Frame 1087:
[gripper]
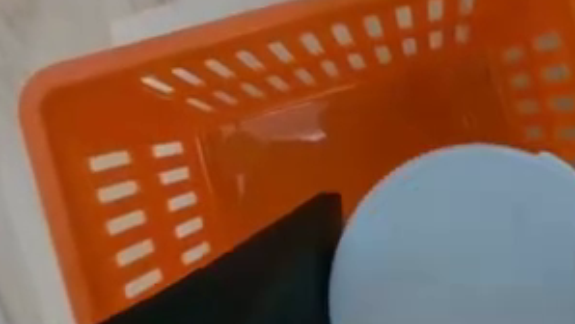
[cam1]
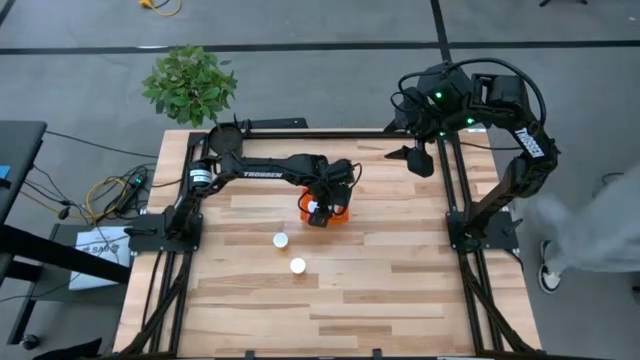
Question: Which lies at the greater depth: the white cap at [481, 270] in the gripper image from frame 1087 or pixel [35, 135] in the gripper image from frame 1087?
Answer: Pixel [35, 135] in the gripper image from frame 1087.

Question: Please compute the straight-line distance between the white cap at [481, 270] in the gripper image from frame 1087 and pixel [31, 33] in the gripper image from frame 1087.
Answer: 16.0 centimeters.

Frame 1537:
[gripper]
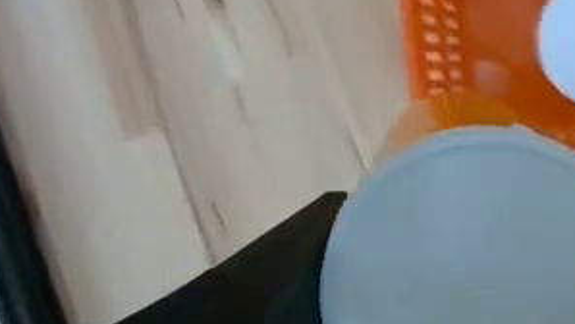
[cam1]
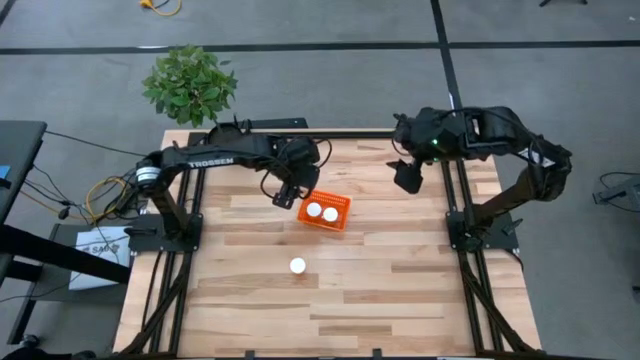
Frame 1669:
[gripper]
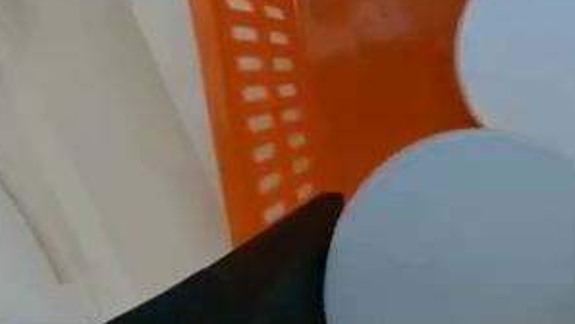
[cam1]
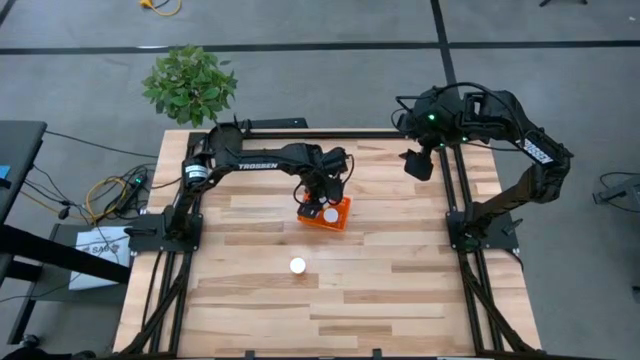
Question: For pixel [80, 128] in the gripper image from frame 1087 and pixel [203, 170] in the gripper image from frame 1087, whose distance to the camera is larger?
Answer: Pixel [203, 170] in the gripper image from frame 1087.

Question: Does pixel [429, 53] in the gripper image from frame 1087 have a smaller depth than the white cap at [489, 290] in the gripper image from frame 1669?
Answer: No.

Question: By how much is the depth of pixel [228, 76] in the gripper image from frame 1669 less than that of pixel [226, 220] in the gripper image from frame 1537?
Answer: 18.4 centimeters.

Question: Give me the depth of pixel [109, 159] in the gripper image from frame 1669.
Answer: 20.0 centimeters.

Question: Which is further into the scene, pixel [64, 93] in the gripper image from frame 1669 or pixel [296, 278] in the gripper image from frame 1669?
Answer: Pixel [64, 93] in the gripper image from frame 1669.

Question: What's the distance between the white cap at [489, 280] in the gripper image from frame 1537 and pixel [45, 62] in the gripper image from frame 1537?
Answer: 31.8 centimeters.

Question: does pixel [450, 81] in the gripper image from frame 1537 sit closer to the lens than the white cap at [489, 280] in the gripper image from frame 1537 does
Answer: No.

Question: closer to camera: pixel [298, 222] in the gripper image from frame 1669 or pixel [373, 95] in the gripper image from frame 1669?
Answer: Pixel [298, 222] in the gripper image from frame 1669.

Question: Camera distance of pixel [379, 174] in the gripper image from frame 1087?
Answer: 17.5 centimeters.

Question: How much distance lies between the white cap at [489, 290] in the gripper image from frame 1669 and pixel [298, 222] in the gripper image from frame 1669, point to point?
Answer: 2.9 centimeters.

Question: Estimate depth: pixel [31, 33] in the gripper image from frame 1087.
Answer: 19.4 centimeters.

